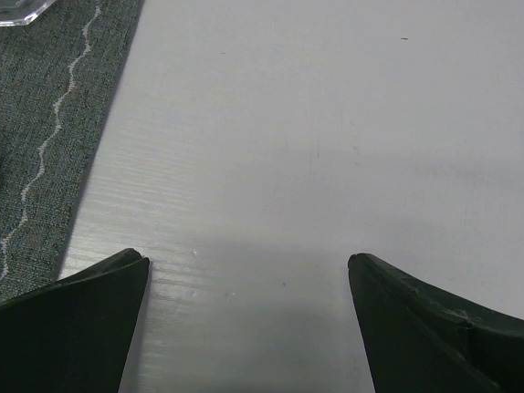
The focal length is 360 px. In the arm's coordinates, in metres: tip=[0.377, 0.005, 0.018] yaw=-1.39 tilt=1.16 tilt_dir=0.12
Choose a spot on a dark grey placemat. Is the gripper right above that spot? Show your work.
Dark grey placemat: pixel (40, 79)
Going straight down, the gripper lands at: (243, 264)
Offset right in the picture ~ -0.098 m
Offset up in the picture ~ 0.085 m
Picture right, in the arm's axes = (cos(yaw), sin(yaw)) = (cos(-1.39), sin(-1.39)) = (0.180, -0.984)
Picture up, in the arm's axes = (-sin(yaw), cos(yaw)) = (0.984, 0.180)
Move = offset right * picture right + offset up * picture up = -0.098 * (0.180, -0.984) + 0.085 * (0.984, 0.180) = (0.066, 0.112) m
New position = tip + move = (0.377, 0.005) + (0.066, 0.112) = (0.443, 0.117) m
Distance to move = sqrt(0.066**2 + 0.112**2) = 0.130 m
Lined up (within 0.02 m)? 0.130 >= 0.02, so no
